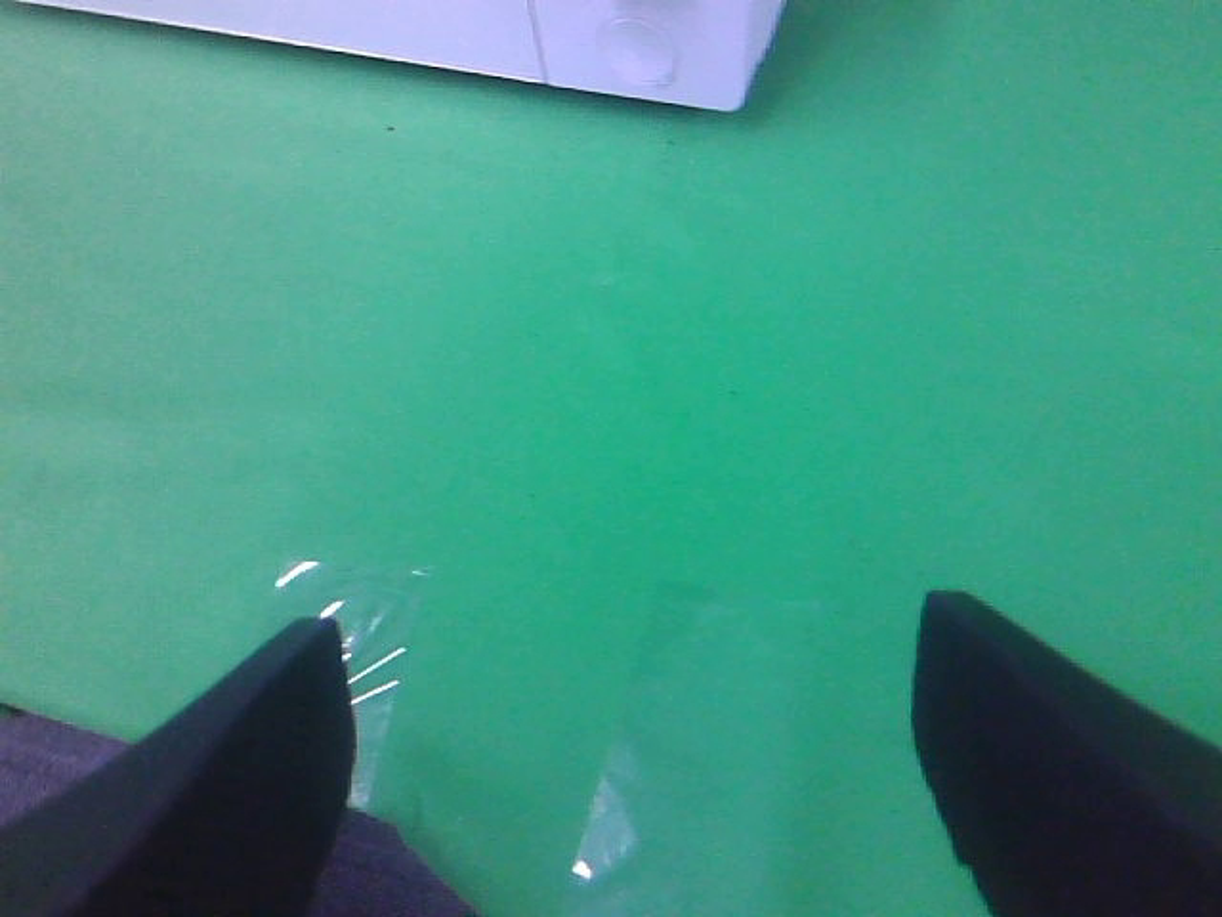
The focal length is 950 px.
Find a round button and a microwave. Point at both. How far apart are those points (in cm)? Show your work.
Round button: pixel (642, 56), depth ≈ 40.5 cm
Microwave: pixel (684, 52), depth ≈ 39.5 cm
Difference across the image ≈ 1.7 cm
Depth difference = 40.5 - 39.5 = 1.0 cm
Total distance = √(difference across the image² + depth difference²) = √(1.7² + 1.0²) = 2.0 cm
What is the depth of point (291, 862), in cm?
10.1
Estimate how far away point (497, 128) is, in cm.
44.2
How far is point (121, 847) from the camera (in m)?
0.07
